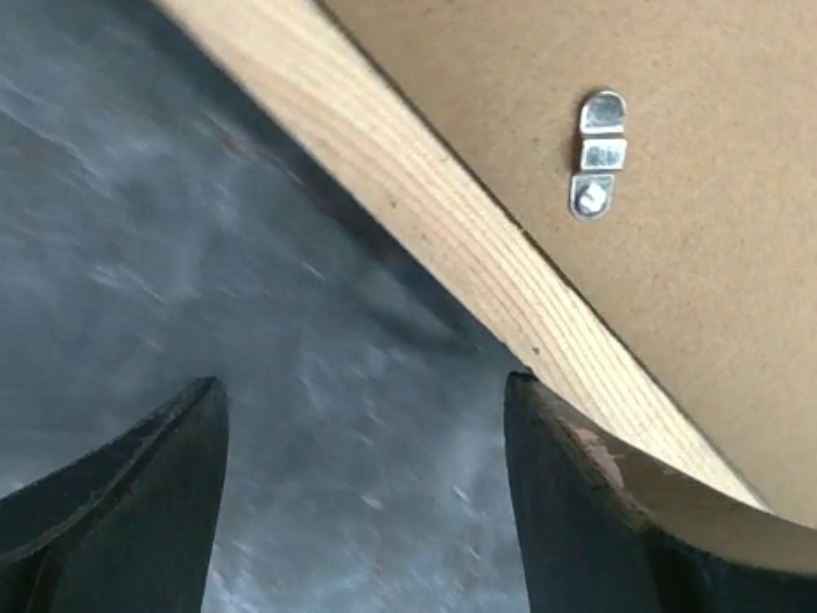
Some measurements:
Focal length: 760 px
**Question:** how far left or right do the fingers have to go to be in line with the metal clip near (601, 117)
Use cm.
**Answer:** Right 4.1 centimetres.

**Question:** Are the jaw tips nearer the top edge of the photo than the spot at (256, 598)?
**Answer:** Yes.

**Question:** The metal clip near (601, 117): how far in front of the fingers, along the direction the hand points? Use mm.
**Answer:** Approx. 25 millimetres.

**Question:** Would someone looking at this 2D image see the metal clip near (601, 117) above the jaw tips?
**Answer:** Yes.

